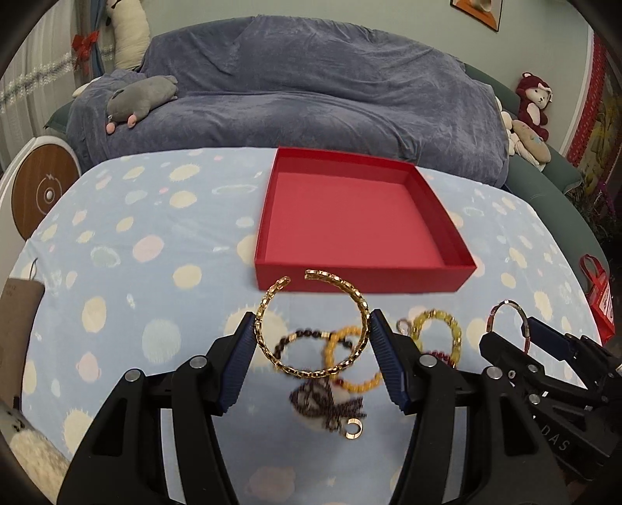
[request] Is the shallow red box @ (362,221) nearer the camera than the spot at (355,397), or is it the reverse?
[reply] the spot at (355,397)
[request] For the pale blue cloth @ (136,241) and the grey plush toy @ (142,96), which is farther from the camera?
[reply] the grey plush toy
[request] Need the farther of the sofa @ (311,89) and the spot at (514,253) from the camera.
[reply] the sofa @ (311,89)
